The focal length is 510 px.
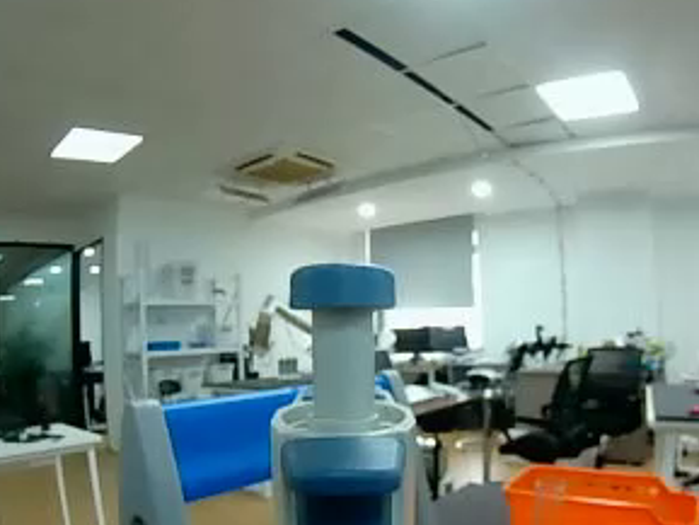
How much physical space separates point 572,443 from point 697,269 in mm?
3348

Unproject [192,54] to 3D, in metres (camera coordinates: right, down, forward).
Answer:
(-0.853, -1.208, 2.641)

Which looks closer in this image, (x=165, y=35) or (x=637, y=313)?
(x=165, y=35)

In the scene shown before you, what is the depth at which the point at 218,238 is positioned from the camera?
5631 millimetres

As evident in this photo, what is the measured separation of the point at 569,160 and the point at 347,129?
6.304 feet

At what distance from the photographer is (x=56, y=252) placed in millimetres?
5520

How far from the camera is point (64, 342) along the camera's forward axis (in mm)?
5421

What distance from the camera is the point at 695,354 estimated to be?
429.9 centimetres

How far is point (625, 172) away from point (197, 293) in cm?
438.1

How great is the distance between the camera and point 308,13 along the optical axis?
2364 millimetres

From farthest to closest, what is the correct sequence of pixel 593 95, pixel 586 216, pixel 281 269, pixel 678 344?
pixel 281 269, pixel 586 216, pixel 678 344, pixel 593 95

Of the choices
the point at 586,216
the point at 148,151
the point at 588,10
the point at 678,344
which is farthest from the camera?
the point at 586,216

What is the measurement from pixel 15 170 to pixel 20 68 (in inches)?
72.25

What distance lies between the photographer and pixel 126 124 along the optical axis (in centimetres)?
342.3

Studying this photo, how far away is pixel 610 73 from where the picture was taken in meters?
2.70

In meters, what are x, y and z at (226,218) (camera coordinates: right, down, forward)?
(-1.387, -0.525, 5.744)

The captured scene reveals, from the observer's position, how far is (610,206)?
5057 millimetres

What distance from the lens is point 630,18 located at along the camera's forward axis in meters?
2.17

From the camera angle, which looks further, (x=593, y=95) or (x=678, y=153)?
(x=678, y=153)

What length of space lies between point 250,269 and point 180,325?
3.657 feet

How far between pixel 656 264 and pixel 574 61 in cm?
294.8

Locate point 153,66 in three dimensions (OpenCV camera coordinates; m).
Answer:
(-1.105, -1.192, 2.701)
